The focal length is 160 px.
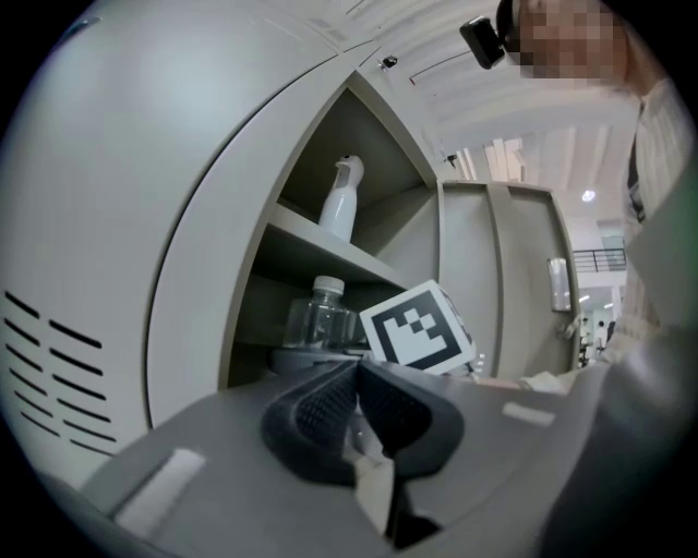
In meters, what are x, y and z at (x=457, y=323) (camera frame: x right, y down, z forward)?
(0.073, 0.030, 0.099)

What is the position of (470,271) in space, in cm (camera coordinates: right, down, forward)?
(19.4, -1.2, 23.2)

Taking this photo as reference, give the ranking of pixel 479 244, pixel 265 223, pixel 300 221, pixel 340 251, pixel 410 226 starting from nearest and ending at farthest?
pixel 265 223 → pixel 300 221 → pixel 340 251 → pixel 479 244 → pixel 410 226

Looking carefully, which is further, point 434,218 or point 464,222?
point 434,218

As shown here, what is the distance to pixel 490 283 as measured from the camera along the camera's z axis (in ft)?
0.689

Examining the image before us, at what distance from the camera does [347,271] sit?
9.59 inches

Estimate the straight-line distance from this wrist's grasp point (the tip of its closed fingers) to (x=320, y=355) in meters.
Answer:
0.042

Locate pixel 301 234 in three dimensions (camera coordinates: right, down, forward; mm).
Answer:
(-45, -41, 144)

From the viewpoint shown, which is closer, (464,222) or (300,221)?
(300,221)

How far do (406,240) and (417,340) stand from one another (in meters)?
0.261

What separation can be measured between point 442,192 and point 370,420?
1.181 feet

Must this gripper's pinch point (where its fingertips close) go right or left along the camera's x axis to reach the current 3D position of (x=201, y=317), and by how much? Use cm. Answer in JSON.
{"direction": "left", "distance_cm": 6.7}

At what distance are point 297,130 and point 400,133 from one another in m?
0.224

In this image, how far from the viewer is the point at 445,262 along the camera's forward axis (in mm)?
258

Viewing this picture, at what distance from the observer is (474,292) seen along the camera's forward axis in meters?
0.220

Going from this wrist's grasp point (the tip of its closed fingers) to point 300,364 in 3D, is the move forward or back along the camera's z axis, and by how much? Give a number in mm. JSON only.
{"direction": "forward", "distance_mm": 26}

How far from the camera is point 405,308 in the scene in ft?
0.386

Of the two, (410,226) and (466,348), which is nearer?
(466,348)

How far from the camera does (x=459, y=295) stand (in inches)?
9.12

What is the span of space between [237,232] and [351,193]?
23.0cm

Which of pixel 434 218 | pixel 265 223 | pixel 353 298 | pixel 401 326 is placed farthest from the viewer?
pixel 353 298

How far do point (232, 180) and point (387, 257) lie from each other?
31.8cm

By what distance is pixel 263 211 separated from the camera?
73mm

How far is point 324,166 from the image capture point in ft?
1.043

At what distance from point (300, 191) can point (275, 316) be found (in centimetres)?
36.8

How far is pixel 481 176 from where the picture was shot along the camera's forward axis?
2.916 meters

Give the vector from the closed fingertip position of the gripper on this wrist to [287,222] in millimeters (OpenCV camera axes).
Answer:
(-63, -103, 24)
